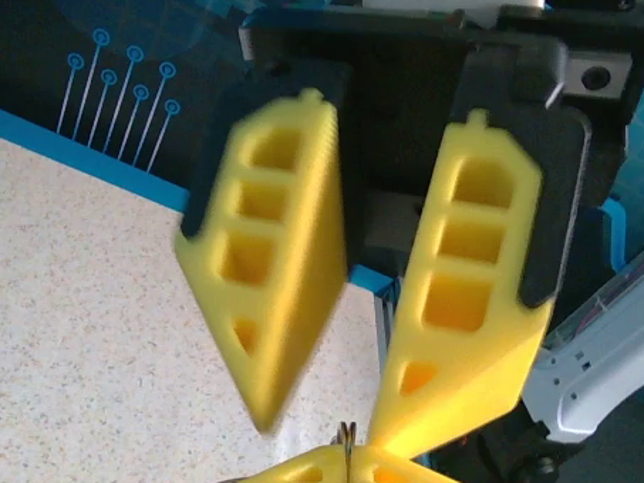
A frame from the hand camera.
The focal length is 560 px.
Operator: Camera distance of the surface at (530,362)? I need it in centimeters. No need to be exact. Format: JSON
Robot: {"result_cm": 9}
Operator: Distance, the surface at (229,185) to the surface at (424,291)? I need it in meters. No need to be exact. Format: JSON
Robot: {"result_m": 0.04}
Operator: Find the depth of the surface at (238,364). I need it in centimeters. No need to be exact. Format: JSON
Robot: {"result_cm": 10}
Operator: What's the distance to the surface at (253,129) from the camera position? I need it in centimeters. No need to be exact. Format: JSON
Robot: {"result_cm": 12}
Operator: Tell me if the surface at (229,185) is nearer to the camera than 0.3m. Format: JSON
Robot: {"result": true}
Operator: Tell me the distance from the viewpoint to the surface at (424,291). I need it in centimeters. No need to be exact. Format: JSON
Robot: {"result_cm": 10}
